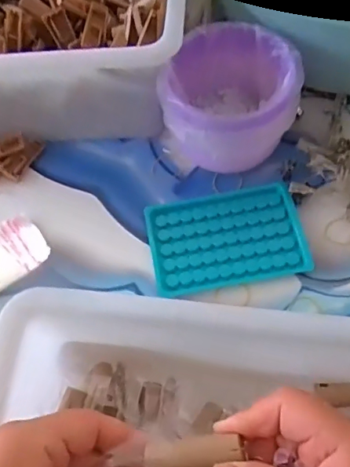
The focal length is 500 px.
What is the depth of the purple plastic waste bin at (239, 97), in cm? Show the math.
Endpoints: (230, 22), (230, 173)
Physical size ≈ 13.4 cm
Apparent size = 173 − 22 = 151 px
Depth = focal length × physical size ÷ apparent size = 500 × 13.4 ÷ 151 = 44.4 cm
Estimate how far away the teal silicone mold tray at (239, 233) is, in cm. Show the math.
Endpoints: (151, 255), (302, 226)
Physical size ≈ 13.6 cm
Apparent size = √((302 − 151)² + (255 − 226)²) = 154 px
Depth = focal length × physical size ÷ apparent size = 500 × 13.6 ÷ 154 = 44.2 cm
